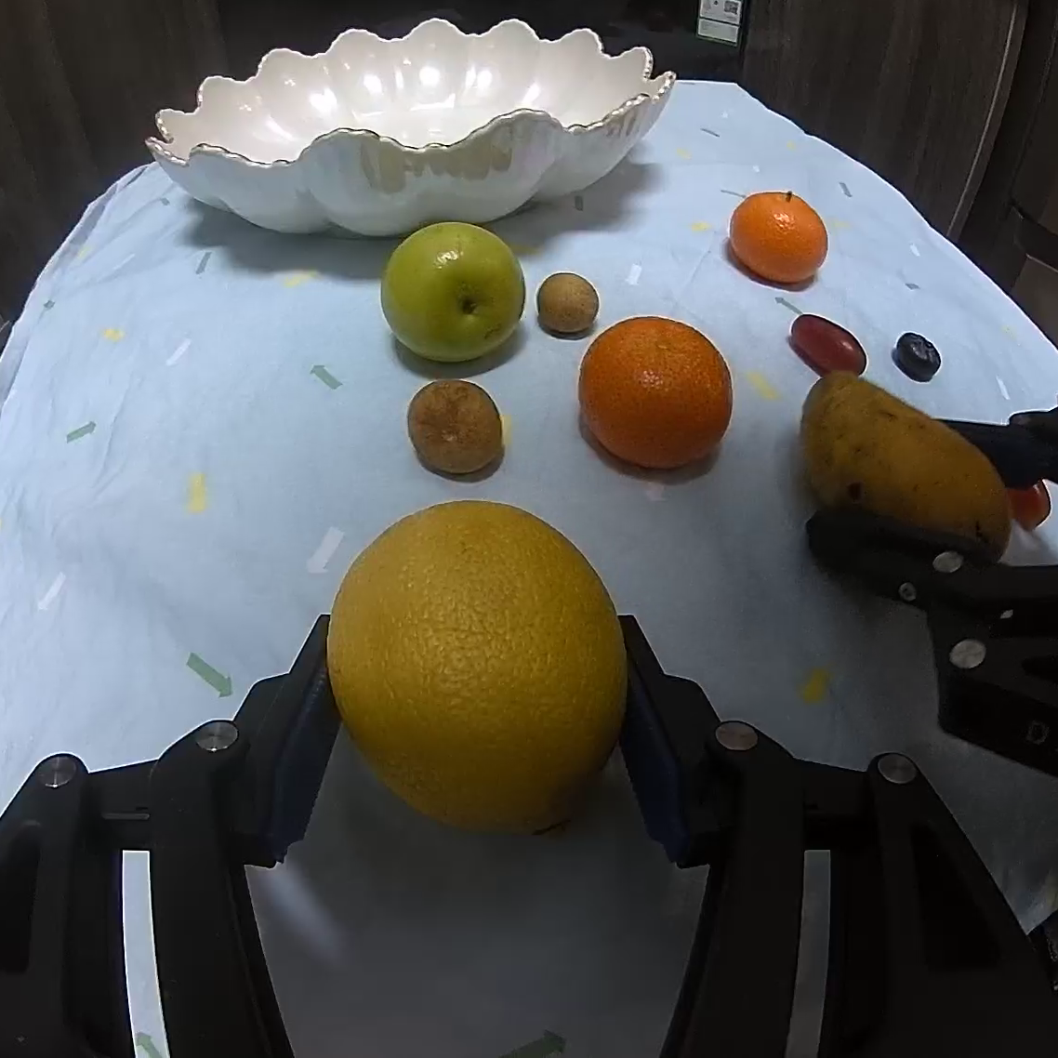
Going by the photo, to move the green apple to where the pale blue cloth at column 231, row 363 is, would you go right or left?
Left.
Tell me whether the large yellow citrus is left or right of the pale blue cloth at column 231, row 363 in the image.
Right.
To reach the white scalloped bowl at column 370, row 137, which vertical direction in the picture must the pale blue cloth at column 231, row 363 travel?
Up.
For moving the pale blue cloth at column 231, row 363 to the large yellow citrus, state the direction in the image: up or down.
Down.
Holding the camera still, in which sideways direction must the white scalloped bowl at column 370, row 137 be moved to be centred in the image?
Right.
vertically in the picture, does the green apple go down or up to reach the large yellow citrus?
Down.
is the green apple too wide for a gripper opening of 10 centimeters? True or false?
False.
To reach where the large yellow citrus sits, must the pale blue cloth at column 231, row 363 move closer to the camera or farther from the camera?
Closer.
